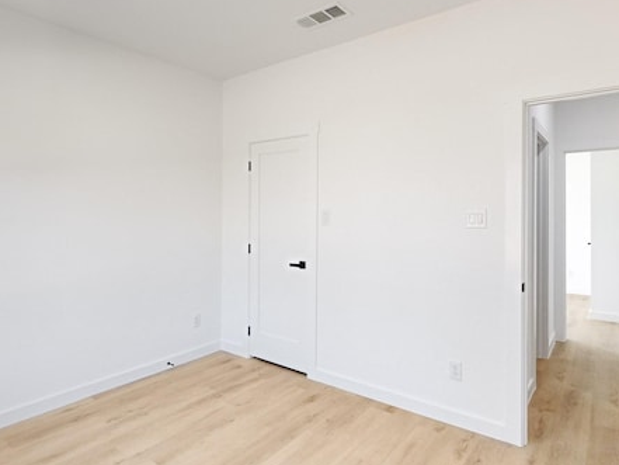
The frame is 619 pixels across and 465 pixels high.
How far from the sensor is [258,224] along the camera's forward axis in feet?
13.1

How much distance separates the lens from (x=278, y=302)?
12.7 feet

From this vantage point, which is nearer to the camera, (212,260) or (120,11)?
(120,11)

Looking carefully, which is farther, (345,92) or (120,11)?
(345,92)

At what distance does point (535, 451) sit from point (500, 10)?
2.71 meters

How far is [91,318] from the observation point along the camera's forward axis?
10.4 ft

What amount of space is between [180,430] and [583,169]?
25.8 feet

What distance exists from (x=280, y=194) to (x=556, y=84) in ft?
7.49

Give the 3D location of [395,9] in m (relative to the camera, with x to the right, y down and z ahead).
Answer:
(0.58, -1.52, 2.71)

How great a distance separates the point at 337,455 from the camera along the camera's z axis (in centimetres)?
249

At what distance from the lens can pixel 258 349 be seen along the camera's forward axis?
13.2 feet

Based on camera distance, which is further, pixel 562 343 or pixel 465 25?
pixel 562 343

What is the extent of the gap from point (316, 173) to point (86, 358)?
238 centimetres

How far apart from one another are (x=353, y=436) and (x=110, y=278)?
7.24 feet

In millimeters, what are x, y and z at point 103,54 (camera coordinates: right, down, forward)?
(-1679, -1448, 3148)

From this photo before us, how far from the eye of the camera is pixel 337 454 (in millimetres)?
2502

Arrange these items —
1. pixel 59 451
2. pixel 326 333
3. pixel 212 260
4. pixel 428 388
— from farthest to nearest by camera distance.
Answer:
1. pixel 212 260
2. pixel 326 333
3. pixel 428 388
4. pixel 59 451

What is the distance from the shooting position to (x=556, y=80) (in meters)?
2.40

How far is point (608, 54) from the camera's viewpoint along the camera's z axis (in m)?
2.25

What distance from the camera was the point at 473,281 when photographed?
2.74m

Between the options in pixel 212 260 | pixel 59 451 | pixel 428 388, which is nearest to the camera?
pixel 59 451

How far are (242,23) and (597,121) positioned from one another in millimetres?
3811

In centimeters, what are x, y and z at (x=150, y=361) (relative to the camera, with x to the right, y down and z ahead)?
(-142, 115, 362)
